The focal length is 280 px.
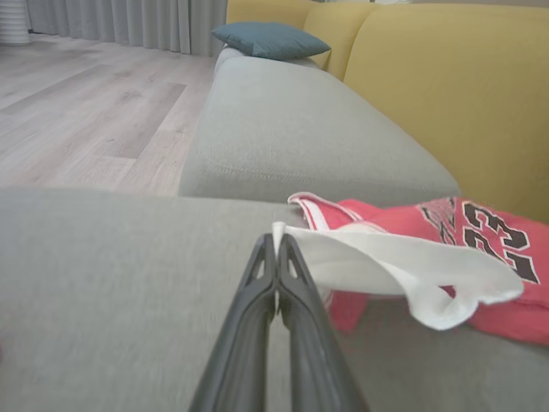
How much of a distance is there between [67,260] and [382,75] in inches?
44.12

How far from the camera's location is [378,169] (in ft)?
1.73

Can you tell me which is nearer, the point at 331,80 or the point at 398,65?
the point at 398,65

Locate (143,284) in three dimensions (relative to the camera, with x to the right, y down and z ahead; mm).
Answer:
(-98, 58, 205)

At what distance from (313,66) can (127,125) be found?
1019mm

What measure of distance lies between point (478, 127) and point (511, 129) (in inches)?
2.99

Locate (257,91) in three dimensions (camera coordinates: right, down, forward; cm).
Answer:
(-4.7, -30.8, 76.7)

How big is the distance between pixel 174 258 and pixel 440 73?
823 mm

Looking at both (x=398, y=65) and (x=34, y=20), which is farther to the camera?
(x=34, y=20)

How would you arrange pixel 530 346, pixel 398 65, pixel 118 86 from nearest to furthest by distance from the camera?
pixel 530 346
pixel 398 65
pixel 118 86

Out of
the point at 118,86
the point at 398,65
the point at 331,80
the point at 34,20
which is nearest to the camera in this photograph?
the point at 398,65

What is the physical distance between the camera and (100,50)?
2.65 meters

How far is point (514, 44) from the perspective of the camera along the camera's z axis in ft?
1.78

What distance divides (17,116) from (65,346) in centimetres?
158.4

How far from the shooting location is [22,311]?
0.17 m

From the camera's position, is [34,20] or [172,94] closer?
[172,94]

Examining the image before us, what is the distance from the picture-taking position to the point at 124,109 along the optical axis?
59.18 inches

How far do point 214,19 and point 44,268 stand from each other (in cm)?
358.6

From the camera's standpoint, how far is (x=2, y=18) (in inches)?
85.29

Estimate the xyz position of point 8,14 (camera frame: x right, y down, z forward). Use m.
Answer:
(-2.169, -1.566, 2.189)

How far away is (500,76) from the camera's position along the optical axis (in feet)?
1.84

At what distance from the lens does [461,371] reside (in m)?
0.18

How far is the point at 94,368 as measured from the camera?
0.497 ft
